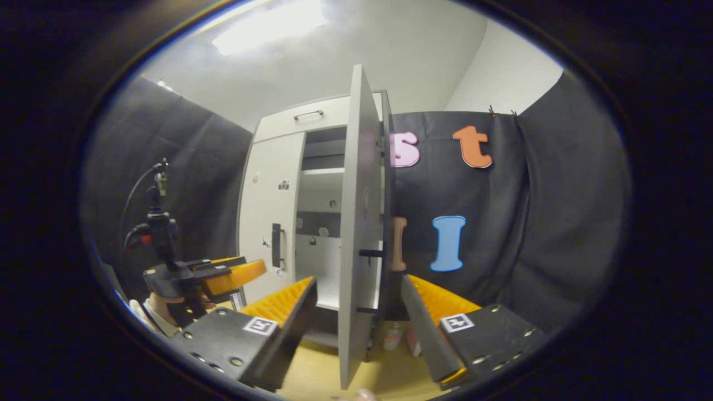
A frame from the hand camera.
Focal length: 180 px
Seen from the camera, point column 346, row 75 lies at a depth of 43.2 in.
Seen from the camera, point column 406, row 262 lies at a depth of 30.8 in.
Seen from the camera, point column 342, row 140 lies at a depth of 23.5 in.
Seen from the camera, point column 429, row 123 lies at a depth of 32.5 in.
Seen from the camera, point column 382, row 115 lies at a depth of 17.5 in.
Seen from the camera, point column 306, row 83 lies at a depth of 45.7 in.
